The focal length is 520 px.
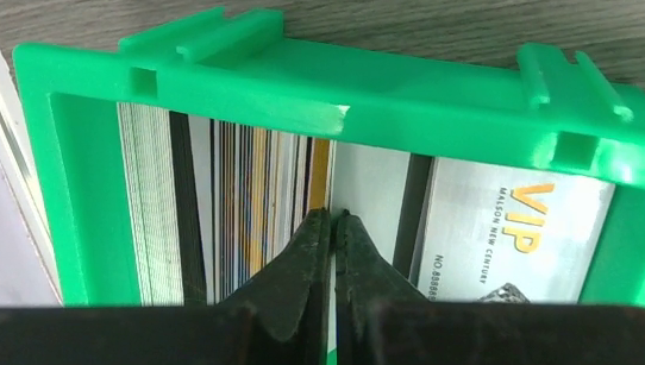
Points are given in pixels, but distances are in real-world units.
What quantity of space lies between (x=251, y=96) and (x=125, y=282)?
0.329 ft

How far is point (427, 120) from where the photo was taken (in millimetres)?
99

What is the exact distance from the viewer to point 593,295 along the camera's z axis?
0.521 ft

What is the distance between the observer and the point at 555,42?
155mm

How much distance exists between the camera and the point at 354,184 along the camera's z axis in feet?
0.556

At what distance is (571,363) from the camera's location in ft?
0.104

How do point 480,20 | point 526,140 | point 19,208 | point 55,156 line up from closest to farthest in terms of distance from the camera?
point 526,140 < point 55,156 < point 480,20 < point 19,208

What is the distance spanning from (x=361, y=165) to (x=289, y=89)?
0.067 m

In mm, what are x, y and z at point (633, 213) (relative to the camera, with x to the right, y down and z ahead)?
(86, 9, 139)

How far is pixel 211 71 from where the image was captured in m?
0.110

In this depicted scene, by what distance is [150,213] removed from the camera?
17.2cm

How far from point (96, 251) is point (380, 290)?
10.6 centimetres

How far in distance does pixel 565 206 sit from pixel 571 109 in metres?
0.064

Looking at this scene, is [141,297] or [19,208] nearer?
[141,297]

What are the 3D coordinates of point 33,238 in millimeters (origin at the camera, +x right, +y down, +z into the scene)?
(-177, 34, 321)

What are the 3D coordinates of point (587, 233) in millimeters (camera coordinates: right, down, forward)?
(83, 16, 158)

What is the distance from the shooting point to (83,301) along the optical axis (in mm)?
161

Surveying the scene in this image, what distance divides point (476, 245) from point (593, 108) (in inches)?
2.98

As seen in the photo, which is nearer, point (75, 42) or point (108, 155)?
point (108, 155)

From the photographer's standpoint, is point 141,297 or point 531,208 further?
point 141,297

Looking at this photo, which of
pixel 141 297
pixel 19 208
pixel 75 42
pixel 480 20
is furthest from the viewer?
pixel 19 208

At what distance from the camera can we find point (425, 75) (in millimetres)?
144

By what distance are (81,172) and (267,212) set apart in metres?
0.057
